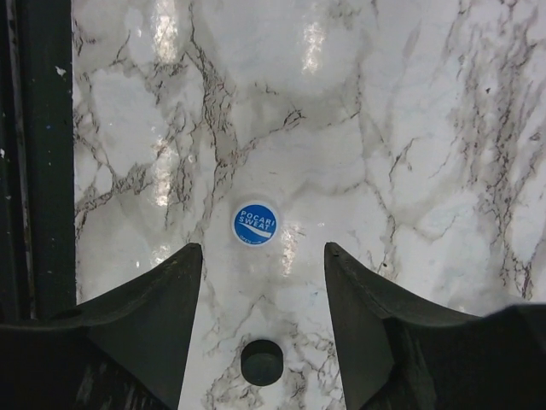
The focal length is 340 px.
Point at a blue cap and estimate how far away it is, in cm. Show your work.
Pixel: (254, 224)
Opposite edges: (233, 224), (276, 224)
Size in the image = 276 - 233 = 43 px
True size ~ 2.5 cm
Distance = focal length * true size / size in the image = 340 * 2.5 / 43 = 19.8 cm
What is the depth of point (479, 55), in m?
0.19
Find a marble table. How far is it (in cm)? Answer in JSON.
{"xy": [409, 128], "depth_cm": 19.9}
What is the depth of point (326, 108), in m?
0.19
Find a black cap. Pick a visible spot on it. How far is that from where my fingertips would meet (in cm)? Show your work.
Where the fingertips would meet: at (261, 251), depth ~ 14.9 cm
Black cap: at (262, 361), depth ~ 22.6 cm
Ahead = object depth - fingertip depth = 22.6 - 14.9 = 7.7 cm
Right of the fingertips ~ -0.3 cm
Down from the fingertips ~ 8.5 cm
Total distance = sqrt(ahead**2 + right**2 + down**2) = sqrt(7.7**2 + (-0.3)**2 + 8.5**2) = 11.5 cm
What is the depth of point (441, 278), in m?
0.23
